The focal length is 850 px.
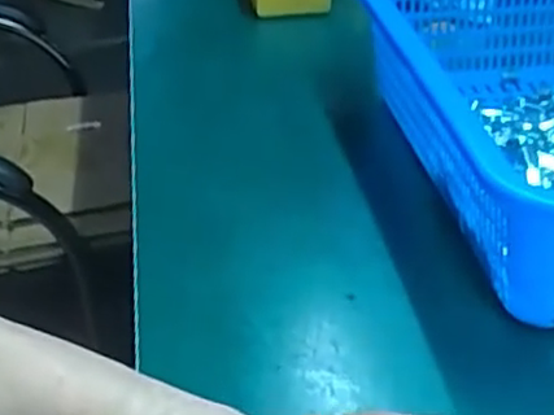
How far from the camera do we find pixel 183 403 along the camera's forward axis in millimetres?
417

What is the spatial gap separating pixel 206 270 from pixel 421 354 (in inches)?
7.15

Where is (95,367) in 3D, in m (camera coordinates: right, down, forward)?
(-0.090, 0.080, 0.425)

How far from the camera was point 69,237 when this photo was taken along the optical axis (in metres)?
1.130

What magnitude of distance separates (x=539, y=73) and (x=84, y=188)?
641 millimetres

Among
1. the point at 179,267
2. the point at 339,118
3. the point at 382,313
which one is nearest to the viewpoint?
the point at 382,313

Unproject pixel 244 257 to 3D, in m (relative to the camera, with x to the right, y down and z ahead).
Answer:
(-0.026, 0.040, 0.686)

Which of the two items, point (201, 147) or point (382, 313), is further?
point (201, 147)

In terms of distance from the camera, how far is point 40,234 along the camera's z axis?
1132mm

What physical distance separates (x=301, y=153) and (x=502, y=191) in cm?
33.5

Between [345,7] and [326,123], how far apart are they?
29.1 centimetres

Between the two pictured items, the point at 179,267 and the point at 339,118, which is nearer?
the point at 179,267

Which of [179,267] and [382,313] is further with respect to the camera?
[179,267]

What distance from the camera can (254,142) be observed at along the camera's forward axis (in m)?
0.826

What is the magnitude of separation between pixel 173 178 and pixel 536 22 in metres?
0.425

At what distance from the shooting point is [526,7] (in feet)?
2.924

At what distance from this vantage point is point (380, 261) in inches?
25.06

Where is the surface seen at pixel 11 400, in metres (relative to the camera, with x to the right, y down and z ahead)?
(-0.124, 0.090, 0.400)

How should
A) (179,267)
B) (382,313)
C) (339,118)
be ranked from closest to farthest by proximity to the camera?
(382,313)
(179,267)
(339,118)

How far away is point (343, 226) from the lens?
691mm

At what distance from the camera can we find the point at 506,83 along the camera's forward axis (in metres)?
0.881

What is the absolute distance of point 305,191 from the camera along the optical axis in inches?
29.56

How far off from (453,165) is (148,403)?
320 millimetres
